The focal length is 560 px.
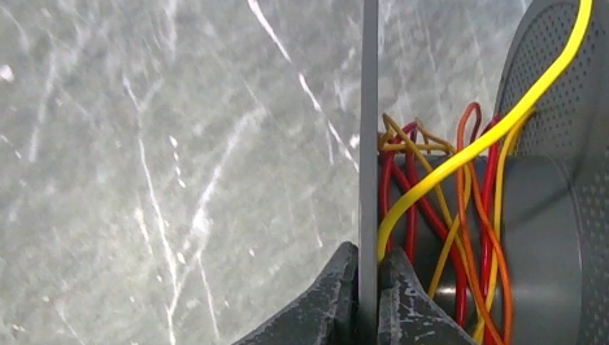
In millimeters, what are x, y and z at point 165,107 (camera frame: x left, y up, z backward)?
(97, 47, -427)

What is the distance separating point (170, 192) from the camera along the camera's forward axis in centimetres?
41.5

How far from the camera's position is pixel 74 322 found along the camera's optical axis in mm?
410

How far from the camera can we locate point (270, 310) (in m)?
0.390

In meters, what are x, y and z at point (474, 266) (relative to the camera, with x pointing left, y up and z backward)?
(-0.054, -0.030, -0.169)

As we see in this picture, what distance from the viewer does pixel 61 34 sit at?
1.472 ft

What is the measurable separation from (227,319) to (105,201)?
0.396ft

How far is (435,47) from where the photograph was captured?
40.4 cm

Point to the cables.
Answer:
(461,249)

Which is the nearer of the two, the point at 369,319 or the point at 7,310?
the point at 369,319

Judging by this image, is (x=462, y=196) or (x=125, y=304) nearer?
(x=462, y=196)

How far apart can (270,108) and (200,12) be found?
0.300 feet

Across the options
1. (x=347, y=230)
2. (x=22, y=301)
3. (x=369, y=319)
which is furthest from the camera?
(x=22, y=301)

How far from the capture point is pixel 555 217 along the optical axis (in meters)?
0.175

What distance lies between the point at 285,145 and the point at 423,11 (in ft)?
0.469

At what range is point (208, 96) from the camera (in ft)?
1.389

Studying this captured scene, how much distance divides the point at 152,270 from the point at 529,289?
298mm

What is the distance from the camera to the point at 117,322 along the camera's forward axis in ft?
1.330
